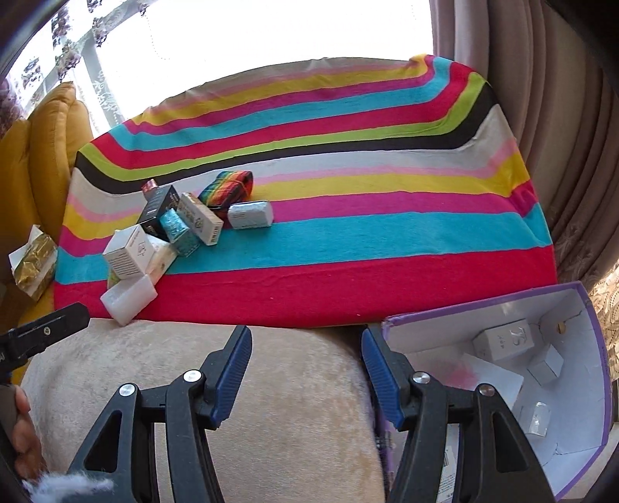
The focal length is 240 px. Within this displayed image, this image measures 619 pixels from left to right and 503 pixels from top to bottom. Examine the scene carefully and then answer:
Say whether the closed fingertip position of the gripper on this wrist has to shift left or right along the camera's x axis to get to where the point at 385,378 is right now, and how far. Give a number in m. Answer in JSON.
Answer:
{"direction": "right", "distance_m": 0.029}

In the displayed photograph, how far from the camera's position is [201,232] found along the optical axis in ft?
0.834

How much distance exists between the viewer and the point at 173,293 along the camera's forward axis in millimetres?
231

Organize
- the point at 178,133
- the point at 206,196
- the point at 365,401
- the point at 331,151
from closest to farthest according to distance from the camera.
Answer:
the point at 365,401, the point at 206,196, the point at 331,151, the point at 178,133

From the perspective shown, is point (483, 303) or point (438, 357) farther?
point (438, 357)

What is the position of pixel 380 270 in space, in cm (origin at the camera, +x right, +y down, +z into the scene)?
(7.0, 0.2, 21.3)

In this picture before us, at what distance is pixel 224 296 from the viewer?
220 millimetres

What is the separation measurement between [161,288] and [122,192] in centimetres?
36.1

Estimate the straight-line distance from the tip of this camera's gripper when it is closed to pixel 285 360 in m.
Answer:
0.040

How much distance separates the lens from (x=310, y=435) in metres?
0.110

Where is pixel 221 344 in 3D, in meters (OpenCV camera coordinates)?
(-0.061, 0.056, 0.161)

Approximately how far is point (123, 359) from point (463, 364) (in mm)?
326

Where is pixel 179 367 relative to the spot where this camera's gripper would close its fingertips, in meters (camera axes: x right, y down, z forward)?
(-0.085, 0.030, 0.005)

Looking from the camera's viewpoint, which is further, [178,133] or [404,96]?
[178,133]

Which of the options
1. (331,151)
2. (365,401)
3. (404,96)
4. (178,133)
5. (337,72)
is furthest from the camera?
(178,133)

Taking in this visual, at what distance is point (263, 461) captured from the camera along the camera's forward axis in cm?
9.2

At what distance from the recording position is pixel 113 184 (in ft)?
1.322

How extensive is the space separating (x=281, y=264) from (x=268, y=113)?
1.412 ft

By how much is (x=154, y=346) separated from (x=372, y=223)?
0.240 metres

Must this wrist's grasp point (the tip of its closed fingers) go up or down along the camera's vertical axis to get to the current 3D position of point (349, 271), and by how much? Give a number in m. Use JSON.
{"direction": "up", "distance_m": 0.033}

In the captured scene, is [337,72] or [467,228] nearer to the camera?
[467,228]

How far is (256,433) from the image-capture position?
10.4 cm

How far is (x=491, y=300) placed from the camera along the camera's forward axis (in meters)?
0.170

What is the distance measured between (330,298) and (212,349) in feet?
0.349

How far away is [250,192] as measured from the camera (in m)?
0.302

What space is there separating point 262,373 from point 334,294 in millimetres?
95

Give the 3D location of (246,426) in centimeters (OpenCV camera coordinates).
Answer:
(-3.2, 8.7, 10.7)
